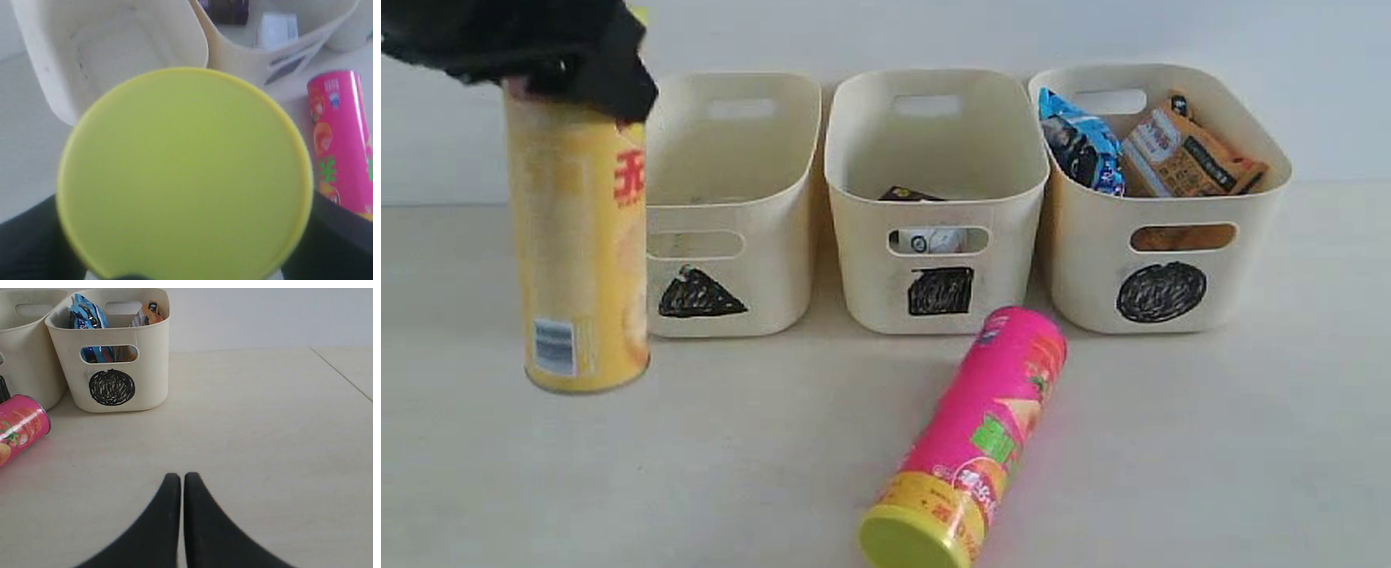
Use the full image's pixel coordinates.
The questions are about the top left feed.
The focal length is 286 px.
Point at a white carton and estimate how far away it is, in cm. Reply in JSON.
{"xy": [277, 28], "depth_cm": 38.6}
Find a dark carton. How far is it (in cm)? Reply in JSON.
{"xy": [227, 10], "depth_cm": 45.4}
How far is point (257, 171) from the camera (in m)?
0.08
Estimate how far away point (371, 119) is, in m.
0.43
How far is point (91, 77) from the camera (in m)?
0.46
